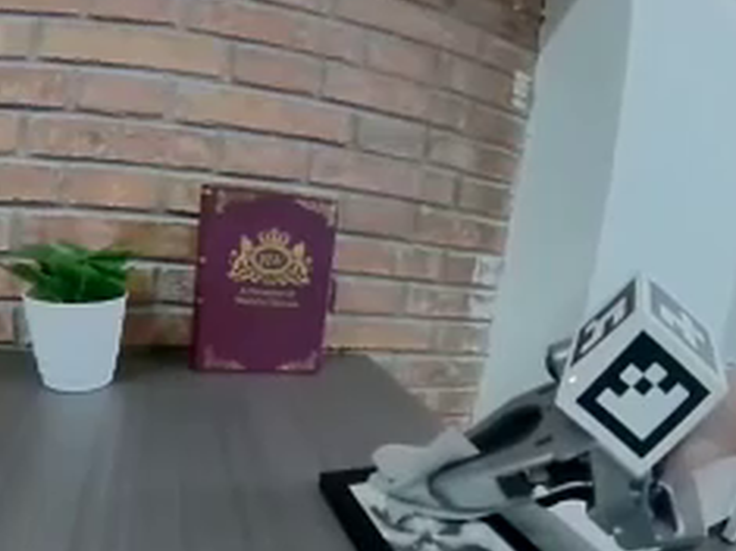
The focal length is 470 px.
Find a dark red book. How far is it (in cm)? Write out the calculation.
Position in the image: (261, 245)
Edge pixels: (199, 277), (330, 285)
Size in the image = sqrt((330 - 199)^2 + (285 - 277)^2) = 131 px
True size: about 15.9 cm
Depth = focal length * true size / size in the image = 470 * 15.9 / 131 = 57.0 cm
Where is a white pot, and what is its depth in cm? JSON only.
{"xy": [73, 339], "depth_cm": 43.0}
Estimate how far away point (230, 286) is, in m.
0.54
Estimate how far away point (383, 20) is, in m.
0.60
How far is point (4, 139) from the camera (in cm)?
47.5
